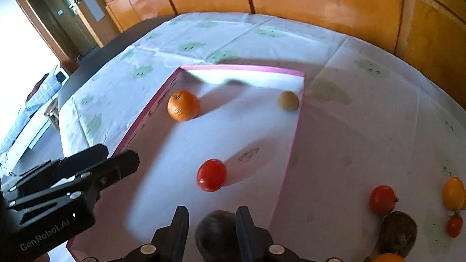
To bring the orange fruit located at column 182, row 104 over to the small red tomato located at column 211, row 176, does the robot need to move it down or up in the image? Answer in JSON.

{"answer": "down"}

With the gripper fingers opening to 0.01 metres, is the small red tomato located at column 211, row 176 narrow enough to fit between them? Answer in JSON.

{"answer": false}

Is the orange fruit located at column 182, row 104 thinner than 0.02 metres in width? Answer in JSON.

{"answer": false}

